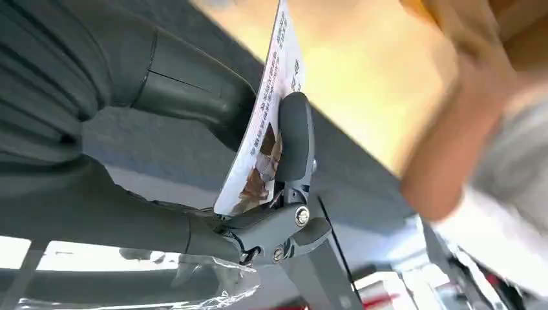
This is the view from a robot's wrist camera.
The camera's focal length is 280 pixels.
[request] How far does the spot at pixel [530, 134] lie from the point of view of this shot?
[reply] about 24.0 inches
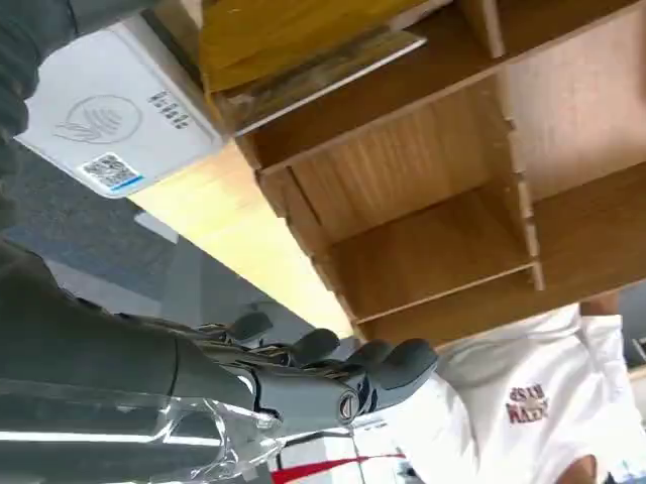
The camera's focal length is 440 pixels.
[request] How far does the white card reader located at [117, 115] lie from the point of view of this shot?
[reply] about 8.1 inches
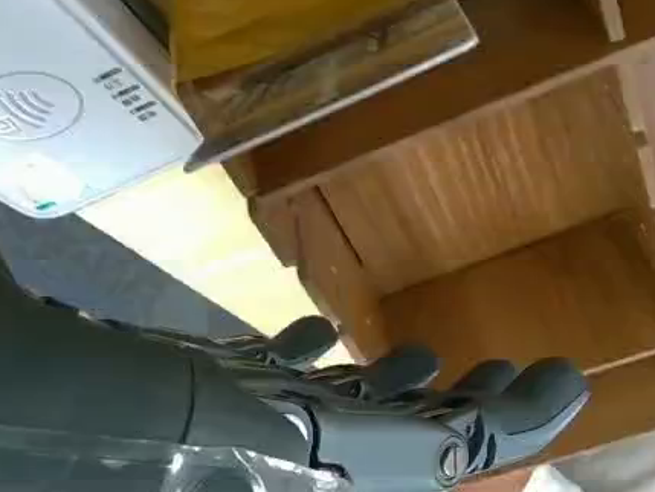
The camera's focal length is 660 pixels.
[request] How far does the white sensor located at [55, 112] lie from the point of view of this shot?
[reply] about 8.6 inches
